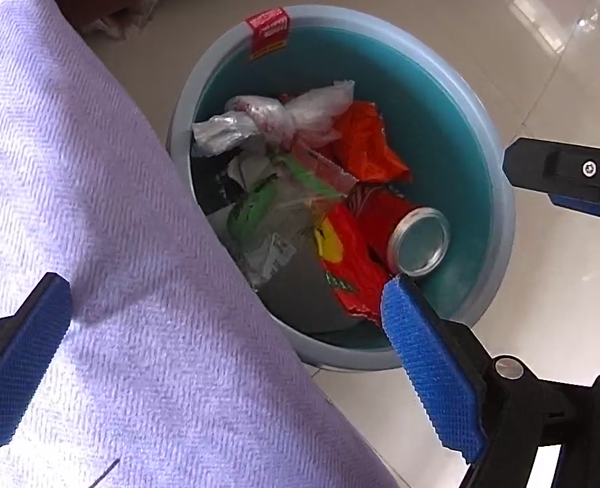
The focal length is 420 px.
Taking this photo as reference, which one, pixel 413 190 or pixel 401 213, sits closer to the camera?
pixel 401 213

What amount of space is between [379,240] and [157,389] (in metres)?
0.22

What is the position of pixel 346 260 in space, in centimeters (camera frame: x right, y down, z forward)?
(3.2, 1.2, 28.5)

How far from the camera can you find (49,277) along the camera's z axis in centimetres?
9.9

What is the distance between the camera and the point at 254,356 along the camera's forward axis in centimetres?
13.5

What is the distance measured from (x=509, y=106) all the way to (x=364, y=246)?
85.5 centimetres

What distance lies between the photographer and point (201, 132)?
0.20m

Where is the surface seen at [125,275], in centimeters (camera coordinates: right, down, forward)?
(-5.2, 1.1, 12.1)

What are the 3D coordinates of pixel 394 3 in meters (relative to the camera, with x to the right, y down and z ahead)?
(0.249, -0.553, 0.875)

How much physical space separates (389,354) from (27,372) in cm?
17.7

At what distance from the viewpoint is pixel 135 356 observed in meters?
0.12

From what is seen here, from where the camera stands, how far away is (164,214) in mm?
136

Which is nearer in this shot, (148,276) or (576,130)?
(148,276)

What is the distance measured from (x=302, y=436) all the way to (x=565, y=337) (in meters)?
0.98

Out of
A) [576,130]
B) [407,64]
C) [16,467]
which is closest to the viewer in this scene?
[16,467]

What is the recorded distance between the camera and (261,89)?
28.2 centimetres

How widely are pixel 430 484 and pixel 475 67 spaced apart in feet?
3.03

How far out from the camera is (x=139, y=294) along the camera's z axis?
12.2 centimetres

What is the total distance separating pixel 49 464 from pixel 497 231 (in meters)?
0.28

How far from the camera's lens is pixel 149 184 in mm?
136

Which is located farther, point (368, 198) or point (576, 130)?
point (576, 130)

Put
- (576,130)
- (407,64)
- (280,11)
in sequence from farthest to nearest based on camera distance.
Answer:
(576,130) > (407,64) > (280,11)

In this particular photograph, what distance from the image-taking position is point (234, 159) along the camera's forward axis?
300mm
